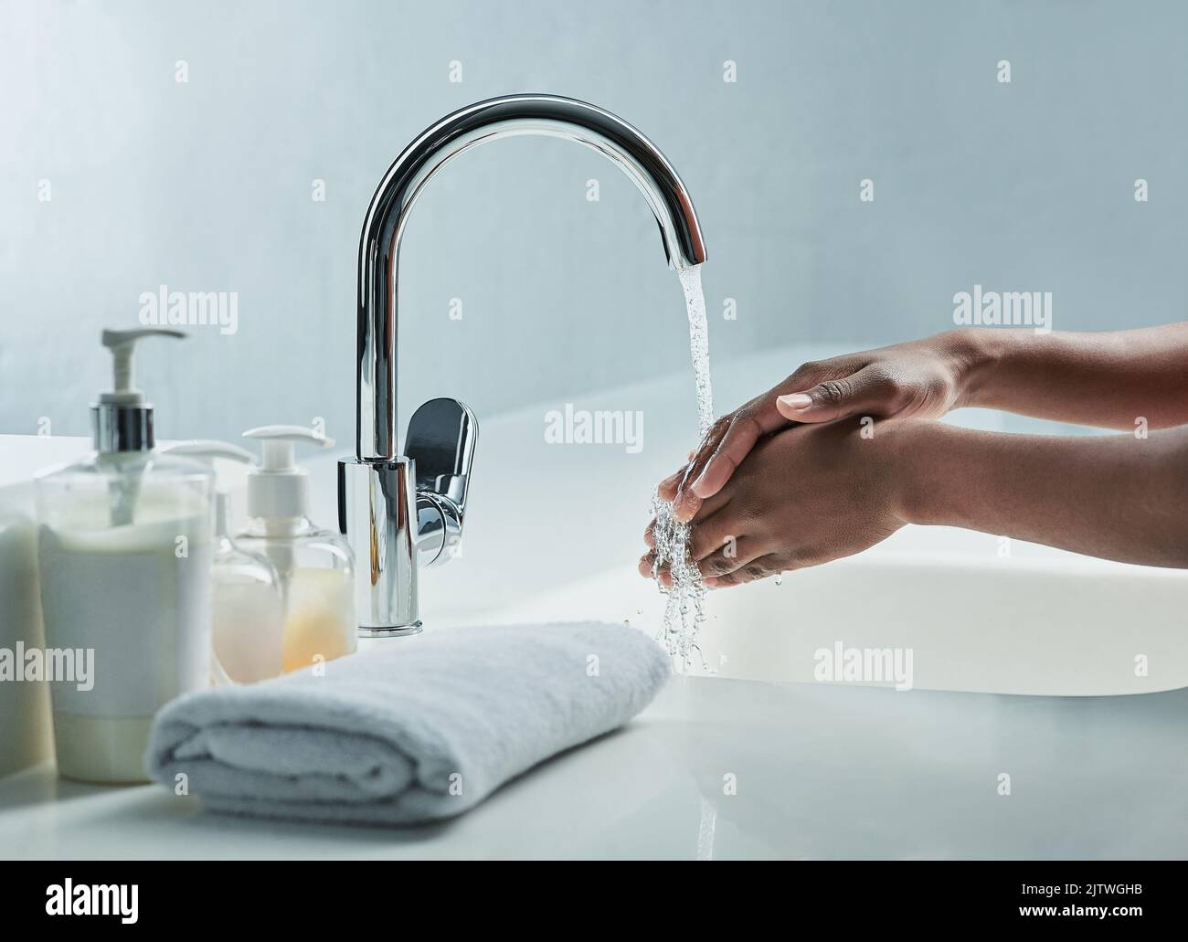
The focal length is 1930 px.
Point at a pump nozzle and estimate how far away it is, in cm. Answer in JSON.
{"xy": [123, 398], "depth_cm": 76.6}
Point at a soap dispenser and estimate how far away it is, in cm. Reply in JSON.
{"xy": [121, 578], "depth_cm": 75.6}
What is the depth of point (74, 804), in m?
0.769
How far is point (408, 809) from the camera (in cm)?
73.5
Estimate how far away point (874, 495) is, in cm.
107.0
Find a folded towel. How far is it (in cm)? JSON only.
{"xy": [405, 723], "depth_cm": 72.8}
